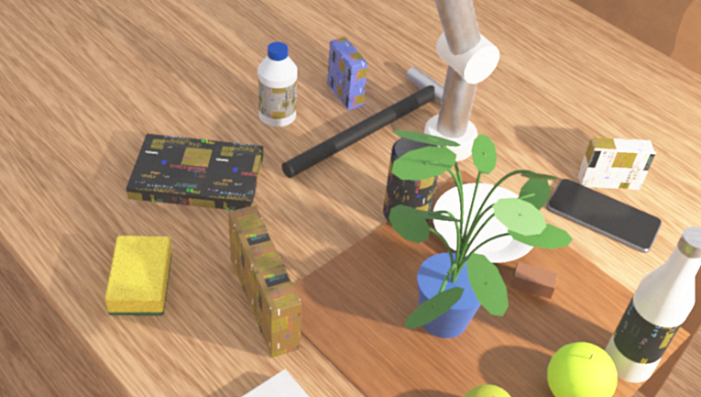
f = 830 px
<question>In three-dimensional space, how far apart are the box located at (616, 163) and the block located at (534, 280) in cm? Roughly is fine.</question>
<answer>The distance of the box located at (616, 163) from the block located at (534, 280) is about 25 cm.</answer>
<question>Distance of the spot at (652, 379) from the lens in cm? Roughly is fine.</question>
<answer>The distance between the camera and the spot at (652, 379) comes out to 189 cm.</answer>
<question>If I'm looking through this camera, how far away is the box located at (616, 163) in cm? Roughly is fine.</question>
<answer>From the viewpoint of this photo, the box located at (616, 163) is 120 cm away.</answer>
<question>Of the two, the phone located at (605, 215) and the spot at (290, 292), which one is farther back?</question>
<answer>When the phone located at (605, 215) and the spot at (290, 292) are compared by camera distance, the farther is the phone located at (605, 215).</answer>
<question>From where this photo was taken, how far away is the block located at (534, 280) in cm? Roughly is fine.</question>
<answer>From the look of it, the block located at (534, 280) is 107 cm from the camera.</answer>
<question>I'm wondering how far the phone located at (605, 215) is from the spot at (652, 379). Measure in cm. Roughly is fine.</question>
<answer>From the spot at (652, 379) to the phone located at (605, 215) it is 87 cm.</answer>
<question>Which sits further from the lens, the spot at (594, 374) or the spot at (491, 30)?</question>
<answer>Between the spot at (491, 30) and the spot at (594, 374), the greater distance from the camera belongs to the spot at (491, 30).</answer>
